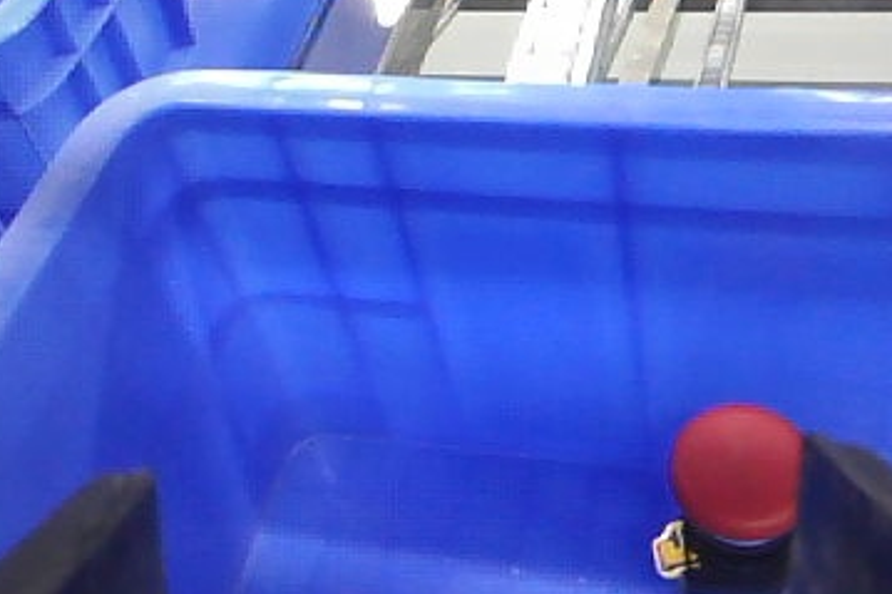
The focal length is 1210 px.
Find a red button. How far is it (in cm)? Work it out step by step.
Position in the image: (739, 453)
Endpoints: (736, 406), (736, 540)
Apparent size = 540 - 406 = 134 px
Real size ≈ 3.4 cm
Depth = focal length * real size / apparent size = 1210 * 3.4 / 134 = 30.7 cm
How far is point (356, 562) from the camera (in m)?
0.39
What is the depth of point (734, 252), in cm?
31.2
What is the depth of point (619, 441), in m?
0.39
